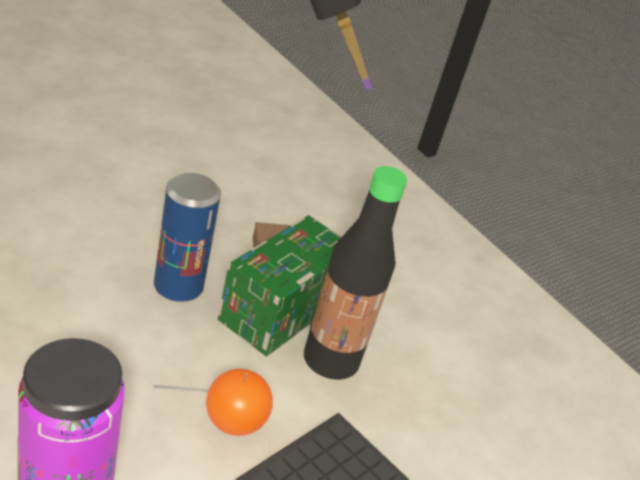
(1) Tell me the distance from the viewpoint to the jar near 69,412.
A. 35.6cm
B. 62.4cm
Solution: B
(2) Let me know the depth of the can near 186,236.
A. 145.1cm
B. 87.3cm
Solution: B
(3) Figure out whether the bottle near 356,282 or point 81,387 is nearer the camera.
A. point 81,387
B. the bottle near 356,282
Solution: A
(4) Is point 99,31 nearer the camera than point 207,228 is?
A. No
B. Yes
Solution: A
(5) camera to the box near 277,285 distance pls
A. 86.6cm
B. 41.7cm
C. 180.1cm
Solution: A
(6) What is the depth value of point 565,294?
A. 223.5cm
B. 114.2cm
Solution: A
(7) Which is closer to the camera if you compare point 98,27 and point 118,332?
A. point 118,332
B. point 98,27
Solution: A
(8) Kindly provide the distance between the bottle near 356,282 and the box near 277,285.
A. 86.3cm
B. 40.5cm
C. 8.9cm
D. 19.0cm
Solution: C
